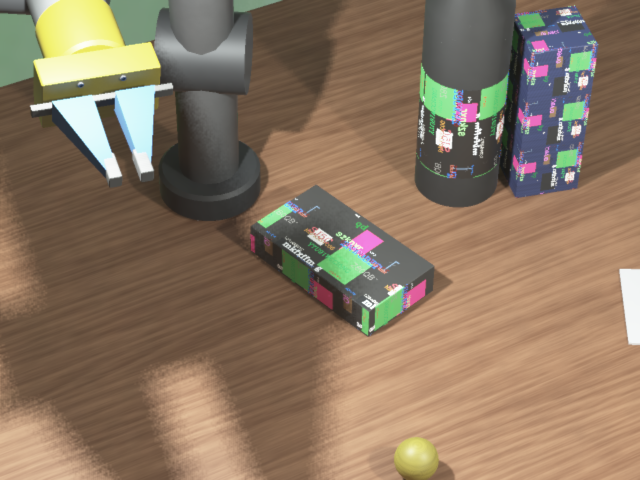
**So how far away from us is the spot at pixel column 150, row 79 in this picture? Roughly is fine.**
about 5 ft

**For this image, determine the depth of the spot at pixel column 306, row 288. Roughly is fine.**
about 6 ft

**Is the spot at pixel column 534, row 173 nearer to the camera than the ball @ column 416, row 459, or the other way round?**
the ball @ column 416, row 459

**What is the depth value of the box @ column 547, row 101? Roughly is fine.**
about 6 ft

**Tell me the distance between the box @ column 547, row 101 and the spot at pixel column 138, row 25. Roughly is fine.**
about 6 ft

**Would you say the spot at pixel column 543, row 102 sits under 4 ft away from the camera? Yes or no?**
no

**The spot at pixel column 138, row 25 is less than 20 ft from camera, true? Yes or no?**
yes

**If I drew a straight line from the spot at pixel column 534, row 173 to the spot at pixel column 150, row 79, how long would it be? Roughly is fine.**
about 2 ft

